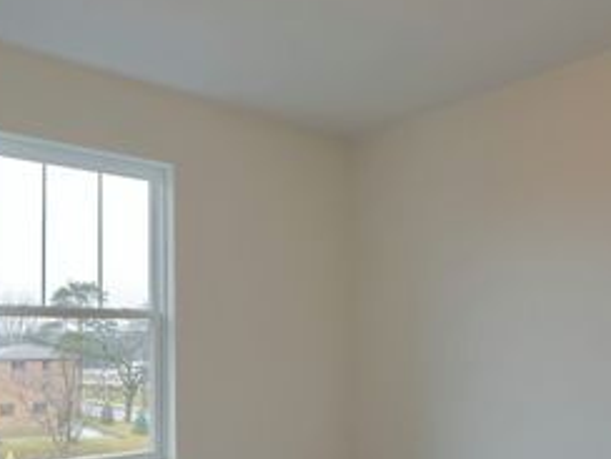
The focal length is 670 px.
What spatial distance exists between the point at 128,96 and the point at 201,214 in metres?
0.67

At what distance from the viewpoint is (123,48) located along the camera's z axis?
3003 millimetres

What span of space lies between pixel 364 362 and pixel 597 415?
4.77ft

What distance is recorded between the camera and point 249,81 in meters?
3.38

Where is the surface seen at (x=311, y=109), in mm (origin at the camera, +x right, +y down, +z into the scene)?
(27, -613, 3767)

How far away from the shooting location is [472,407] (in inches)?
134

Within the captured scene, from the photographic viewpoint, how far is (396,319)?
152 inches

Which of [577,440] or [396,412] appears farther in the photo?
[396,412]

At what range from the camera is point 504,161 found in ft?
11.3

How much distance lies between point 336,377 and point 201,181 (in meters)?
1.45

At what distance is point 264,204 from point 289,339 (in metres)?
0.78

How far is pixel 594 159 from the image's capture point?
310cm

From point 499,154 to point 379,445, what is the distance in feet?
5.80

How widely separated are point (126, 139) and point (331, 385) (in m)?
1.86

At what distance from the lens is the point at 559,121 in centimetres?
325

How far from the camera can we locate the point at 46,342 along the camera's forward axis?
2.98 metres

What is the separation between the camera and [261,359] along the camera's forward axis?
145 inches

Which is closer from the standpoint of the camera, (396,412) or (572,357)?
(572,357)

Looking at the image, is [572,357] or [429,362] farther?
[429,362]

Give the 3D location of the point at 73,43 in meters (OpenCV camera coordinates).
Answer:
(-0.98, -0.75, 2.94)

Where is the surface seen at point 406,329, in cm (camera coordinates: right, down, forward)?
(58, 60, 380)
